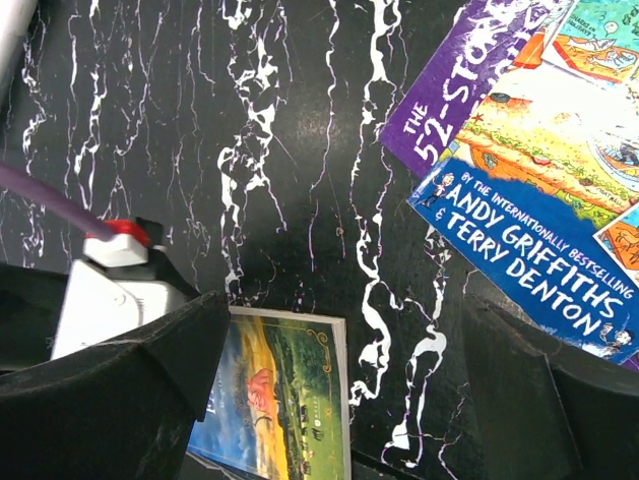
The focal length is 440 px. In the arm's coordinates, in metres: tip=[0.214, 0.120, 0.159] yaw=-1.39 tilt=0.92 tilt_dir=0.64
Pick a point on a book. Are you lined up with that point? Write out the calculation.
Book: pixel (573, 141)
Where the gripper would land if lowered vertically: (465, 260)
Offset right in the image ≈ 0.063 m
Offset up in the image ≈ 0.062 m
Image right, in the arm's axes = (cos(yaw), sin(yaw)) = (cos(-1.39), sin(-1.39)) = (0.180, -0.984)
Image up, in the arm's axes = (-sin(yaw), cos(yaw)) = (0.984, 0.180)
Move = offset right × image right + offset up × image up = 0.063 × (0.180, -0.984) + 0.062 × (0.984, 0.180) = (0.072, -0.051) m
New position = tip + move = (0.214, 0.120) + (0.072, -0.051) = (0.286, 0.069) m
Distance to move = √(0.072² + (-0.051)²) = 0.088 m
Lined up (within 0.02 m)? 0.088 ≥ 0.02, so no
